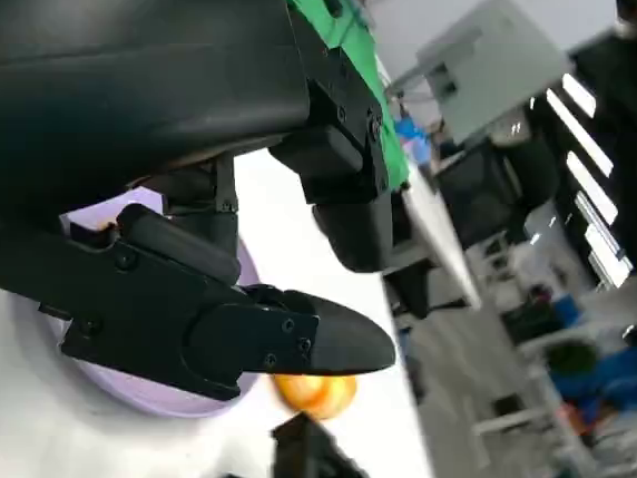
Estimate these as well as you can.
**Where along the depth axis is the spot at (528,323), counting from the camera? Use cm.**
480.5

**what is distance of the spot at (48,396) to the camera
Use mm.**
226

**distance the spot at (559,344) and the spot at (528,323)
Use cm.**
36.8

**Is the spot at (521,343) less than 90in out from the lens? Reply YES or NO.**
NO

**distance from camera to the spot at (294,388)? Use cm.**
39.1

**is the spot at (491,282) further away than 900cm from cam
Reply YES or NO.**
NO

